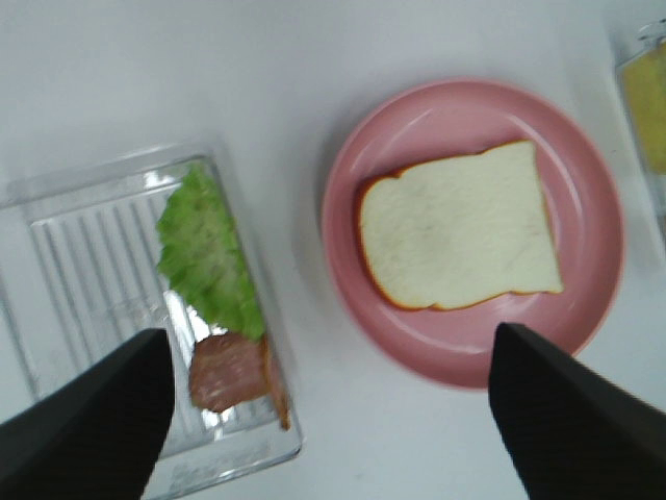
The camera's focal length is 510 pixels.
Q1. alignment move for the pink plate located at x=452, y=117? Give it in cm. Roughly is fine. Digits only. Use signs: + is right and down.
A1. (9, -2)

Q2. Estimate the left/right move needed to align the gripper with the bread slice. Give it in cm. Roughly is fine. Digits only. Positive means right.
A2. 9

Q3. What's the approach-axis offset to the lettuce leaf from the fingertips? Give it in cm. Roughly is fine. Digits only.
A3. 20

